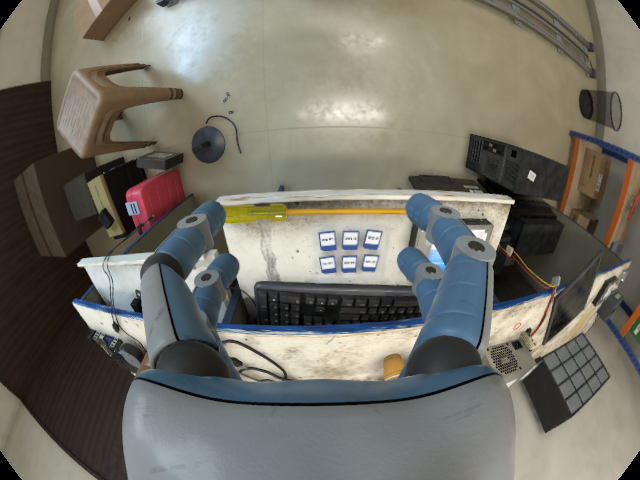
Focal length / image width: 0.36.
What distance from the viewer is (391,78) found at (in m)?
0.728

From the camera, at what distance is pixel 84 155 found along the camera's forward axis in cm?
42.8

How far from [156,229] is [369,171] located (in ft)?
2.867

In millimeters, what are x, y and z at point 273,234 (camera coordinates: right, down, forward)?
(-68, -8, 334)

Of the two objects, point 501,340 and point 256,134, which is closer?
point 501,340

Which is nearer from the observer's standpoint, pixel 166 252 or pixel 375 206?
pixel 166 252

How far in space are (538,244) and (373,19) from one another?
47.06 inches

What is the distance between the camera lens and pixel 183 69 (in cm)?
66.6

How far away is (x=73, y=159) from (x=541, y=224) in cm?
226.9

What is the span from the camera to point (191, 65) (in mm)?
662

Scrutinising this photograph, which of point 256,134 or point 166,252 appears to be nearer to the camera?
point 166,252

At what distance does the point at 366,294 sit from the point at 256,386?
0.360m

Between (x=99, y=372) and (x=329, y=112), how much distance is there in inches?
63.21

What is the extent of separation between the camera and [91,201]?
648 mm

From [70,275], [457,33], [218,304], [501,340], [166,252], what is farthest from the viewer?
[70,275]

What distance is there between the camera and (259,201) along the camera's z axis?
0.985ft

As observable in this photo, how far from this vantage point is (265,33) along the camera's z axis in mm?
624

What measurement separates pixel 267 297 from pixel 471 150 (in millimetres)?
1058

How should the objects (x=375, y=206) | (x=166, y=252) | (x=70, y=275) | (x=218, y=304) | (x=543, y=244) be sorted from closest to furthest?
(x=166, y=252)
(x=218, y=304)
(x=375, y=206)
(x=543, y=244)
(x=70, y=275)

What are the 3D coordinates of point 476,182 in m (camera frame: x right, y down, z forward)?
(0.781, -0.287, 0.944)

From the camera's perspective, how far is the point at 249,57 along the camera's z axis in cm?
67.5

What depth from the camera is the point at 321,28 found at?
0.622 metres

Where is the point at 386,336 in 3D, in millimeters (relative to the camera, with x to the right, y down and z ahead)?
(100, 145, 317)
